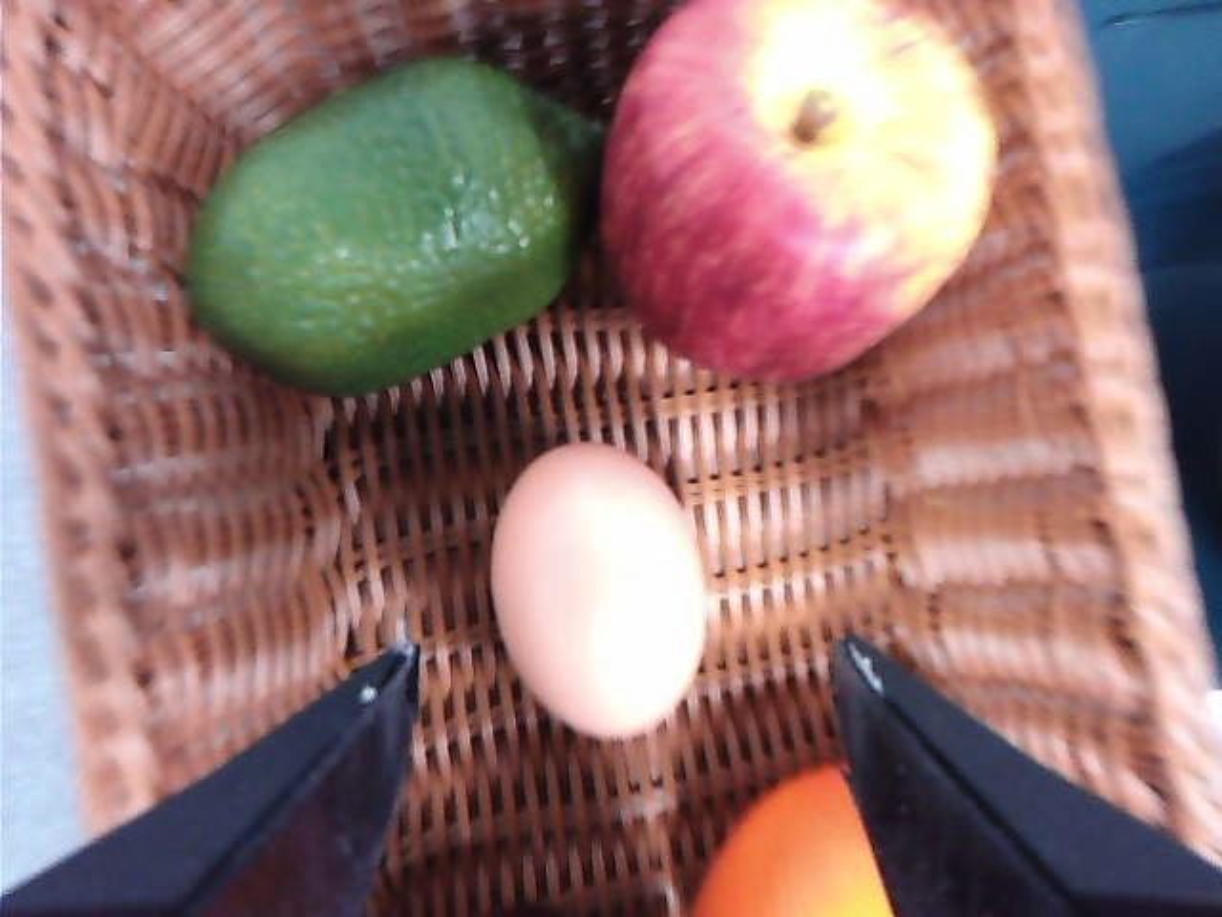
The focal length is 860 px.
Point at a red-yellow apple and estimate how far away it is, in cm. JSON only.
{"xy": [804, 144], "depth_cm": 14.3}
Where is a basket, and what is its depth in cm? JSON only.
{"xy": [961, 501], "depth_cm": 19.3}
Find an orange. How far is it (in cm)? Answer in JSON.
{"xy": [795, 858], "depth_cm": 16.0}
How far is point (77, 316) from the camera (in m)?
0.147
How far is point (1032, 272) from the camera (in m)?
0.171
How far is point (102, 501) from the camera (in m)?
0.146
